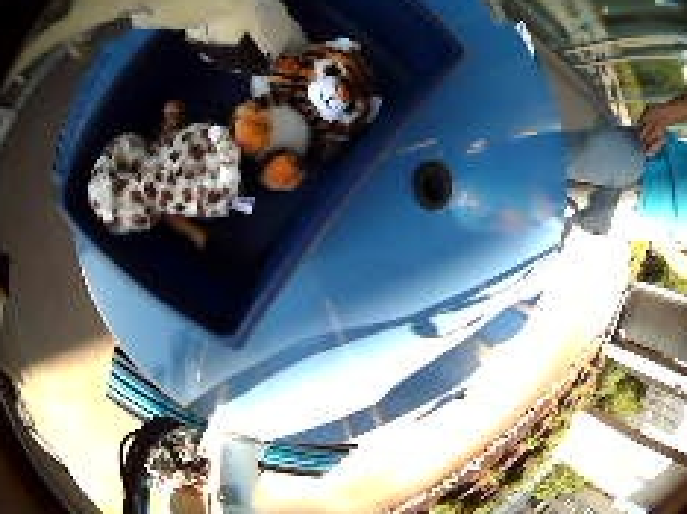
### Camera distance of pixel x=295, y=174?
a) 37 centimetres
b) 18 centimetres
b) 18 centimetres

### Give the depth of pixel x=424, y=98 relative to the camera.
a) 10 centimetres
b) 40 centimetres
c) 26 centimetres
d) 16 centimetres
d) 16 centimetres

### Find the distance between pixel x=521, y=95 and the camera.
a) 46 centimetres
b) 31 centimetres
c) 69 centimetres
b) 31 centimetres

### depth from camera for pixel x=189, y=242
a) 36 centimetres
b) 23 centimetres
b) 23 centimetres

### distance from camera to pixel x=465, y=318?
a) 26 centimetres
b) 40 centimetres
b) 40 centimetres

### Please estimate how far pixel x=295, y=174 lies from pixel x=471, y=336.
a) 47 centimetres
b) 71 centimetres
a) 47 centimetres

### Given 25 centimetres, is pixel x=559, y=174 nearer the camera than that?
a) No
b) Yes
a) No

